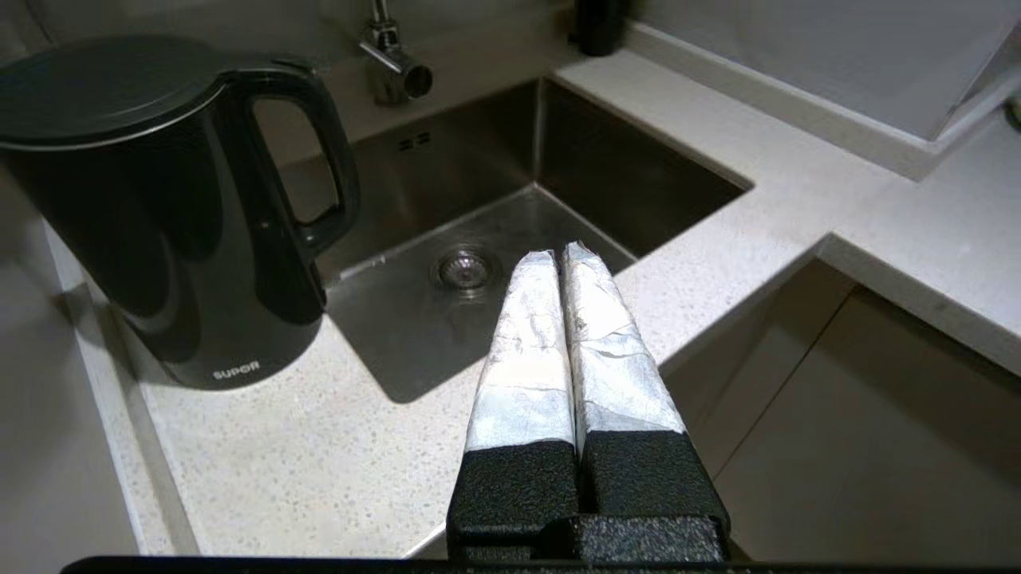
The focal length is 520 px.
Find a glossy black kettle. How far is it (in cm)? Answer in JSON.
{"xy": [136, 154], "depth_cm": 26.7}
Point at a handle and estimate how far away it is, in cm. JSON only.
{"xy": [281, 78], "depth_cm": 31.1}
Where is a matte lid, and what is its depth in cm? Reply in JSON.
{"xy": [93, 90], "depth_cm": 27.7}
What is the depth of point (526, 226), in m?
0.888
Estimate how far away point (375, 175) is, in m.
0.736
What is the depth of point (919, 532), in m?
0.696
